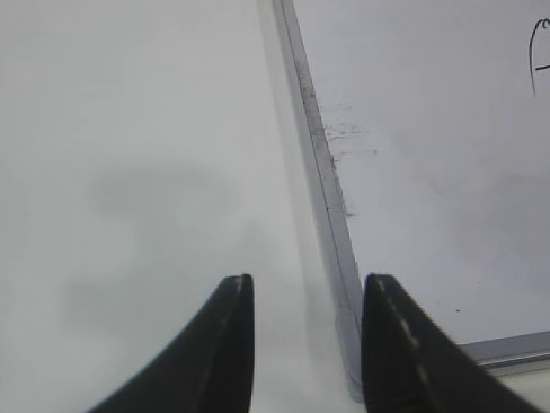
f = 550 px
Ranking point [315, 126] and point [395, 379] by distance from the camera, which comes out farther? Point [315, 126] is further.
Is point [494, 352] more remote from the camera than point [187, 59]? Nope.
Can you see whether point [384, 342] or point [67, 374] is farther from the camera? Point [67, 374], I'd say.
What's the distance to point [212, 369] from the camera position? Point [212, 369] sits about 83 millimetres away.
Can you measure point [67, 374] to point [384, 342]? roughly 277 millimetres
